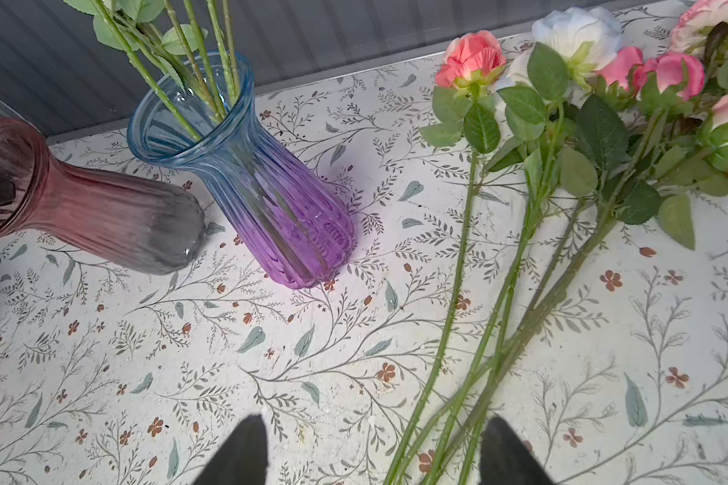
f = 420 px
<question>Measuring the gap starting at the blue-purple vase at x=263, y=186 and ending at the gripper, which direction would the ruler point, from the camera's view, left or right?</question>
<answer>right</answer>
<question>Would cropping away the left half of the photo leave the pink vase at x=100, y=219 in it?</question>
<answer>no</answer>
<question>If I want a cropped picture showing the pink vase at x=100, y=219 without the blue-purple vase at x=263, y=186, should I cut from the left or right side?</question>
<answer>right</answer>
